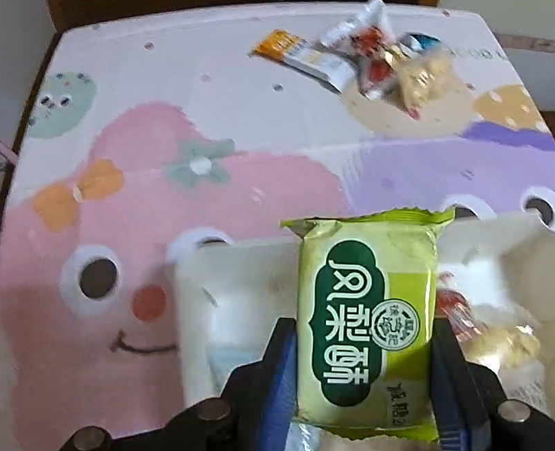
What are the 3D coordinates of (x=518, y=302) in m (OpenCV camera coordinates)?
(0.221, 0.073, 0.341)

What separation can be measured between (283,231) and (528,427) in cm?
32.6

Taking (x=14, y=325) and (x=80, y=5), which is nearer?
(x=14, y=325)

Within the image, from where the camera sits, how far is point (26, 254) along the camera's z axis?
1.224 ft

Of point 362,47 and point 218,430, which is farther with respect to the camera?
point 362,47

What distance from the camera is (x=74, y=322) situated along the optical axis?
343mm

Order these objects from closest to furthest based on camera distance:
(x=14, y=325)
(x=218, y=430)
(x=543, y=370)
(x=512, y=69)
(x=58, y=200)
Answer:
1. (x=218, y=430)
2. (x=543, y=370)
3. (x=14, y=325)
4. (x=58, y=200)
5. (x=512, y=69)

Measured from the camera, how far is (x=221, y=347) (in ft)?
1.079

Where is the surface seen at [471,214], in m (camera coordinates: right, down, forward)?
(0.192, -0.011, 0.390)

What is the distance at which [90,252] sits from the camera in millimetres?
374

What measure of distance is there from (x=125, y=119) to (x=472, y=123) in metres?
0.400

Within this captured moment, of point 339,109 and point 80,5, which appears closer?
point 339,109

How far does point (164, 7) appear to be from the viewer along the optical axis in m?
1.477

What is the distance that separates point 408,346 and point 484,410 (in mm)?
34

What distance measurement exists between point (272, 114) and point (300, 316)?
0.367 metres

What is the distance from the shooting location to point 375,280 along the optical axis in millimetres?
106

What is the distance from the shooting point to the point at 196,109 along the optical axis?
0.452 meters

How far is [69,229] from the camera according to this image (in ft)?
1.263

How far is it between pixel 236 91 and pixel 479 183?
0.287 metres

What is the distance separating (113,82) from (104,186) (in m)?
0.155

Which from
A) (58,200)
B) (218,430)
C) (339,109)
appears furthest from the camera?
(339,109)

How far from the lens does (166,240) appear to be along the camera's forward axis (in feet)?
1.244

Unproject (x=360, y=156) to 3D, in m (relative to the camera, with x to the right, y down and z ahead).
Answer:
(0.083, -0.071, 0.421)
